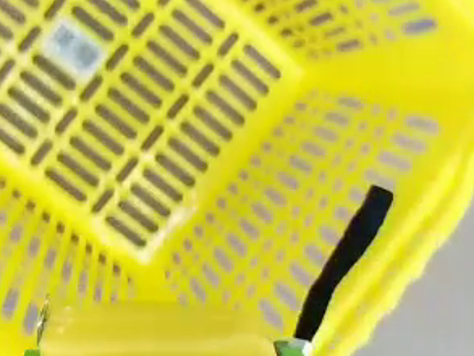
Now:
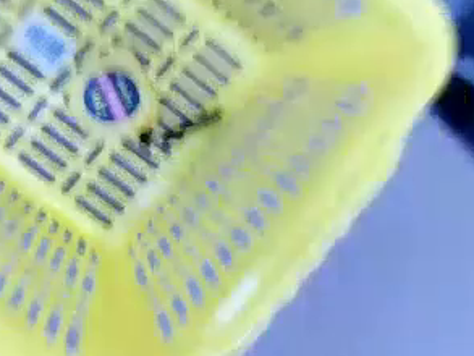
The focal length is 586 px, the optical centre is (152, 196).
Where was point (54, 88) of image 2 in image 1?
[83, 97]
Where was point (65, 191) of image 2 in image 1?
[97, 211]
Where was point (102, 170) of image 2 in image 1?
[136, 188]
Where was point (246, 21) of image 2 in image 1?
[292, 29]
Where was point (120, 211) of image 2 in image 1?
[155, 231]
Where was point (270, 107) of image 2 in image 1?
[319, 122]
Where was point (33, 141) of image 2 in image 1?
[61, 156]
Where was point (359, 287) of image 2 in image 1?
hidden
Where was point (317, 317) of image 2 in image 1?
hidden
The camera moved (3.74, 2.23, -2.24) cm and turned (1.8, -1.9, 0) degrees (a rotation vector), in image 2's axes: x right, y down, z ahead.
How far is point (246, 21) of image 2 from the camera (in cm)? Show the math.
In image 1: (292, 29)
Lens distortion: too large to triangulate
Depth ≈ 38.4 cm
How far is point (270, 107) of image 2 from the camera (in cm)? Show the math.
In image 1: (319, 122)
Lens distortion: too large to triangulate
Depth ≈ 36.6 cm
